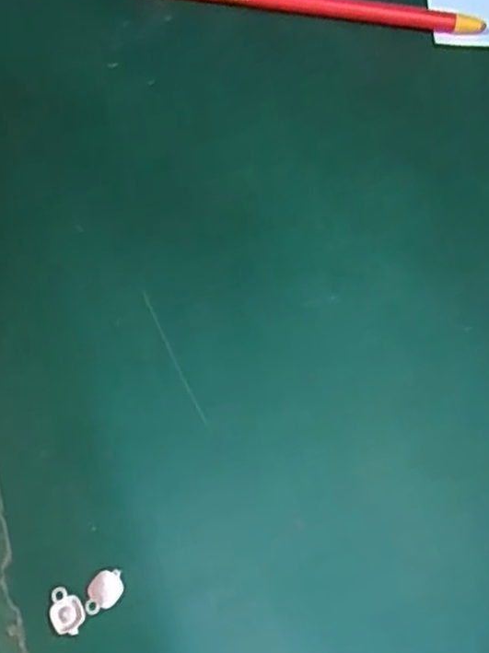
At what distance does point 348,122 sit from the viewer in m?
0.299

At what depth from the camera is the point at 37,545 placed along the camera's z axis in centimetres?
22.2

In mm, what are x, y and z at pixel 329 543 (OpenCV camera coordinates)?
(28, 72, 230)

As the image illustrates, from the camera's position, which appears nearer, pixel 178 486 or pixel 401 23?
pixel 178 486

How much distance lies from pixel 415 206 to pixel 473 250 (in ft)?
0.098

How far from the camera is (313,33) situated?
12.72 inches

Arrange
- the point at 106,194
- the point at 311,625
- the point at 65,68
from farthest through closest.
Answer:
the point at 65,68, the point at 106,194, the point at 311,625

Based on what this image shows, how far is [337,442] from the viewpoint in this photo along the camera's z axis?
0.244 m

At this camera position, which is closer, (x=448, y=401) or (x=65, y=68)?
(x=448, y=401)

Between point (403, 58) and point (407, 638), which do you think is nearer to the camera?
point (407, 638)

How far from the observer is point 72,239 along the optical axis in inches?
10.62

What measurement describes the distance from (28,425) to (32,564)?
0.046 meters

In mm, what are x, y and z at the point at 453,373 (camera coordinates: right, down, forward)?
(78, 17, 257)

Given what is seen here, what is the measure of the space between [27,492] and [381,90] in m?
0.228

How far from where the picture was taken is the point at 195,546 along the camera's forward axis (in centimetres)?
22.7

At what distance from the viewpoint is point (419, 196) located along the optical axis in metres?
0.289

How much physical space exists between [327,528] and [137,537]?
63mm

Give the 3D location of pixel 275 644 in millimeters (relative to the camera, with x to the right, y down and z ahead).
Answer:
(10, 98, 217)

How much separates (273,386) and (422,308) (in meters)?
0.068

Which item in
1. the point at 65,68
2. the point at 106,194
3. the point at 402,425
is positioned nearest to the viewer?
the point at 402,425

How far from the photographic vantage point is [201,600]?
22.1 centimetres

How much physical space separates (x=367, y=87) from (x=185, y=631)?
9.31 inches

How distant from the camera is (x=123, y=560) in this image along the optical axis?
22.3 cm
